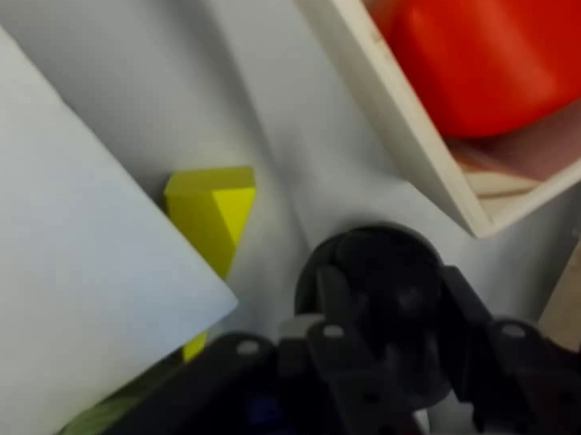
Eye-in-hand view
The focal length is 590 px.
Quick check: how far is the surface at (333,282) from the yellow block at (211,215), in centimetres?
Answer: 3.9 centimetres
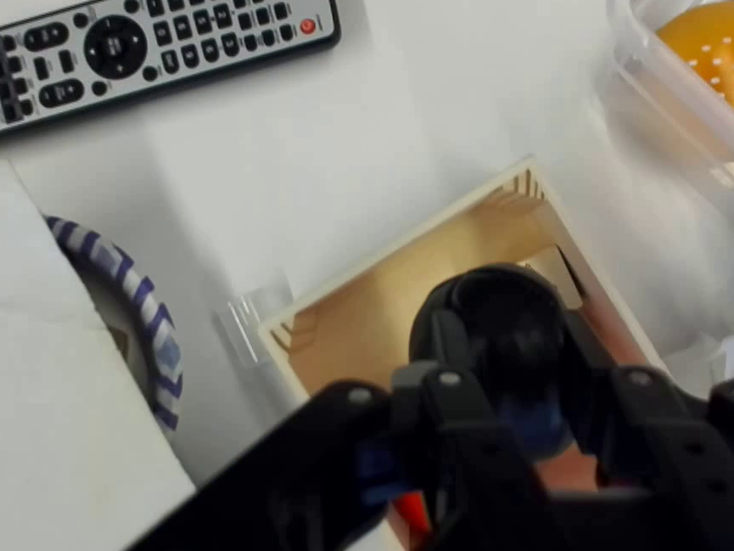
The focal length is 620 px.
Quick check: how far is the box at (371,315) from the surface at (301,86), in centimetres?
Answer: 11.6 centimetres
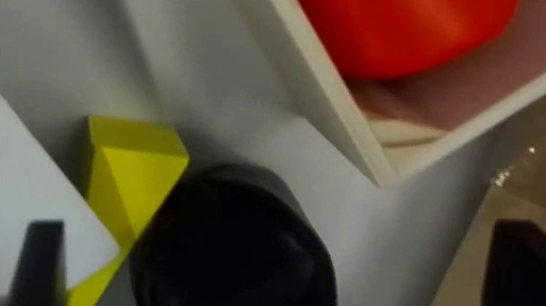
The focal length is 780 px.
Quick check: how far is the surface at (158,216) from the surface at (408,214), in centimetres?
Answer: 8.9 centimetres
